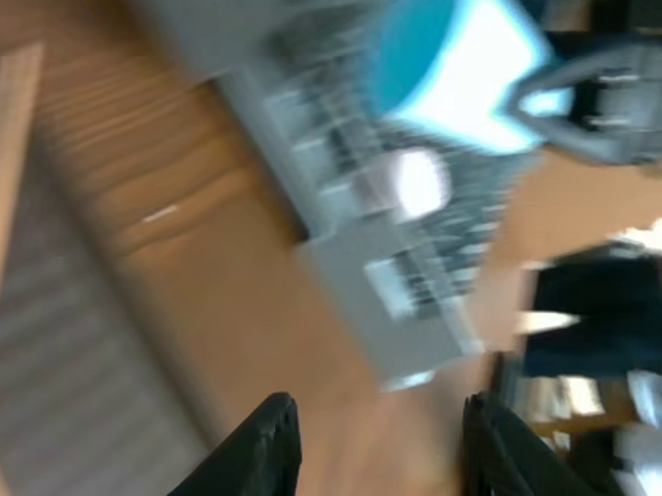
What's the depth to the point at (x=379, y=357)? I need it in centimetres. The depth is 45.5 cm.
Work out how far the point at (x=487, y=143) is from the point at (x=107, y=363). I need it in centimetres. Best guess: 22.9 cm.
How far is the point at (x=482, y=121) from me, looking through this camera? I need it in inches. The point at (x=482, y=121) sits about 8.7 in away.
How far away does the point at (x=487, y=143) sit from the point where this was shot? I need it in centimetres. Around 23.9 cm.
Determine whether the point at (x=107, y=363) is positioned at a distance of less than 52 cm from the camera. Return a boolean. true
